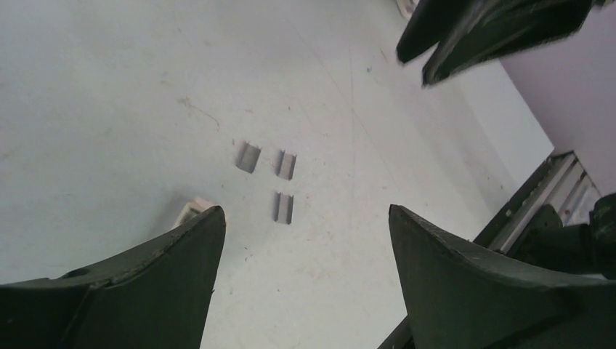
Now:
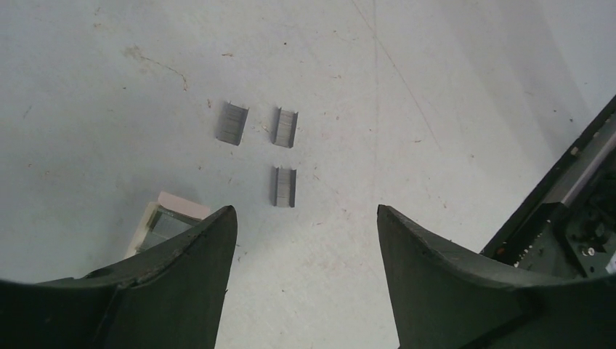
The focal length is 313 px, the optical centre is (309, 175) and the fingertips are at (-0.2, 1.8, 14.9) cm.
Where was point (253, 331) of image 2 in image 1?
[253, 321]
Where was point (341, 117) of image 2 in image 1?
[327, 163]
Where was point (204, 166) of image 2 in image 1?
[226, 185]
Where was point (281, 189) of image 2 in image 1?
[281, 209]
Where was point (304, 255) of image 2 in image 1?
[296, 263]
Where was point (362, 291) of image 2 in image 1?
[341, 300]
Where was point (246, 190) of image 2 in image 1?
[255, 207]
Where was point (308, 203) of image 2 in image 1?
[301, 223]
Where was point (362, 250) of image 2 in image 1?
[341, 266]
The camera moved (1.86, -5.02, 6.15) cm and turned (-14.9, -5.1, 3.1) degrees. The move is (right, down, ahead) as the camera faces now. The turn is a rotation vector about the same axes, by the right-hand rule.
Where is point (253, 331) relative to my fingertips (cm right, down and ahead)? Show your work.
In image 1: (253, 321)
Lens distortion: small
With the camera's turn undone = (253, 321) rotated by (14.9, 5.1, -3.1) degrees = (290, 232)
Disparity in y = 232 − 331 = -99 px
Pixels from centre = 232 − 175 = 57 px
Depth = (focal length × move down − pixels from centre × move ahead) ÷ disparity = (313 × (-5.02) − 57 × 6.15) ÷ (-99) = (-1571.26 − 350.55) ÷ (-99) = -1921.81 ÷ (-99) = 19.4 cm
Right of the camera = (x − centre x) × depth ÷ focal length = (253 − 309) × 19.4 ÷ 313 = -3.5 cm
Down from the camera = (y − centre y) × depth ÷ focal length = (331 − 175) × 19.4 ÷ 313 = 9.7 cm
Offset = (right, down, depth) − fingertips = (-3.5, 9.7, 19.4) − (-0.2, 1.8, 14.9) = (-3.3, 7.9, 4.5) cm
Between the fingers? no
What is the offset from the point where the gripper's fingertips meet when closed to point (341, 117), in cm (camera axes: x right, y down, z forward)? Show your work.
In image 1: (327, 163)
Lens distortion: small
With the camera's turn undone = (327, 163) rotated by (14.9, 5.1, -3.1) degrees = (354, 76)
Disparity in y = 76 − 117 = -41 px
Pixels from centre = 76 − 175 = -99 px
Depth = (focal length × move down − pixels from centre × move ahead) ÷ disparity = (313 × (-5.02) − (-99) × 6.15) ÷ (-41) = (-1571.26 − (-608.85)) ÷ (-41) = -962.41 ÷ (-41) = 23.5 cm
Right of the camera = (x − centre x) × depth ÷ focal length = (341 − 309) × 23.5 ÷ 313 = 2.4 cm
Down from the camera = (y − centre y) × depth ÷ focal length = (117 − 175) × 23.5 ÷ 313 = -4.4 cm
Offset = (right, down, depth) − fingertips = (2.4, -4.4, 23.5) − (-0.2, 1.8, 14.9) = (2.6, -6.2, 8.6) cm
Between the fingers? no
